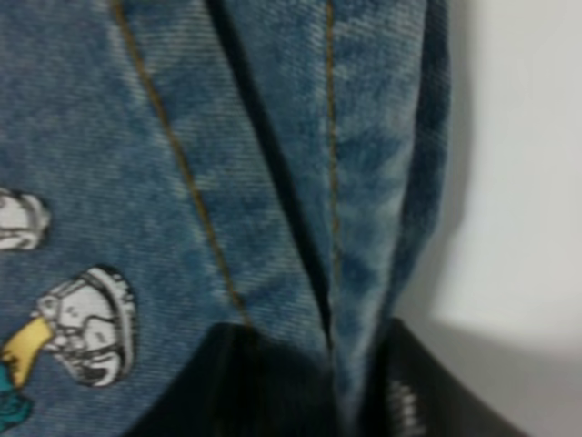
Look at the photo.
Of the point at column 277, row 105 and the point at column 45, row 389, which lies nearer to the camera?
The point at column 45, row 389
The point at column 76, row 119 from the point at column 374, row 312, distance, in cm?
7.3 centimetres
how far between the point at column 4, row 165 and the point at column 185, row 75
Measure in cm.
4.5 centimetres
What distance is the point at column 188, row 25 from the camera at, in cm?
11.1 centimetres
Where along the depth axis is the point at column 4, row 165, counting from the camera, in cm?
12.0 centimetres
